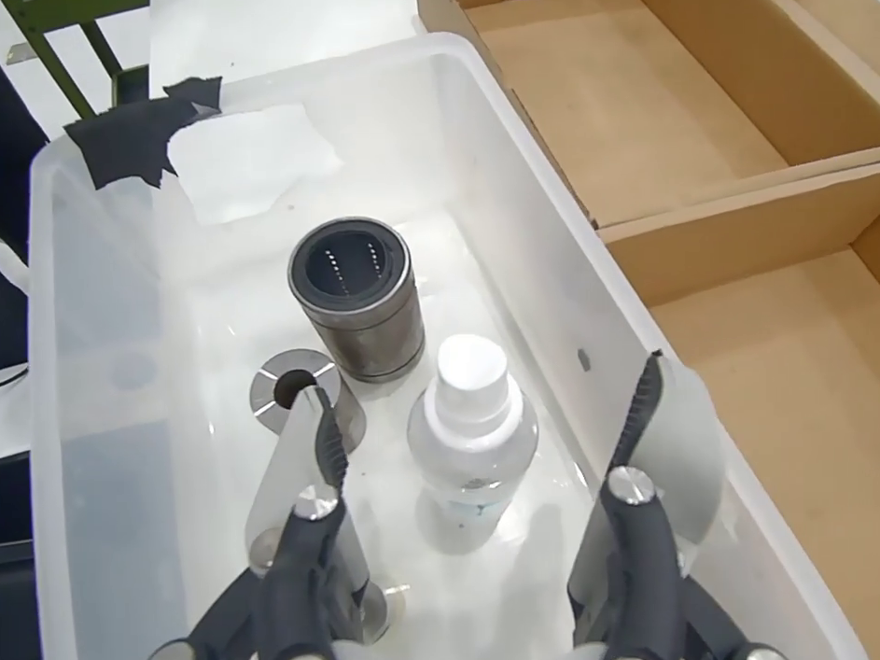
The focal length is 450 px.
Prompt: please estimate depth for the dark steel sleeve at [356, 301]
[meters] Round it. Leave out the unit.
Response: 0.18

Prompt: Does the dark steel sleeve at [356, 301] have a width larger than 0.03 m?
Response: Yep

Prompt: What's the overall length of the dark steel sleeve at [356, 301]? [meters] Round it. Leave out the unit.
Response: 0.08

